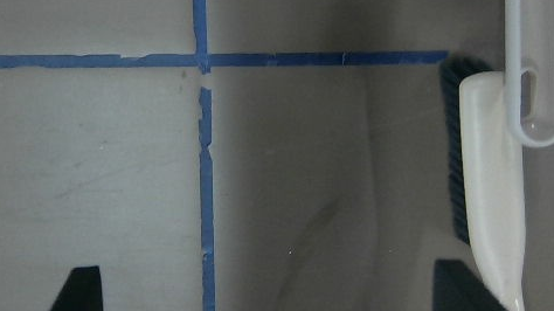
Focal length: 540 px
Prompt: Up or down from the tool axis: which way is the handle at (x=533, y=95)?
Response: Move the gripper up.

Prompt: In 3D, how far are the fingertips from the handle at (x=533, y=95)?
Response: Around 248 millimeters, I'd say.

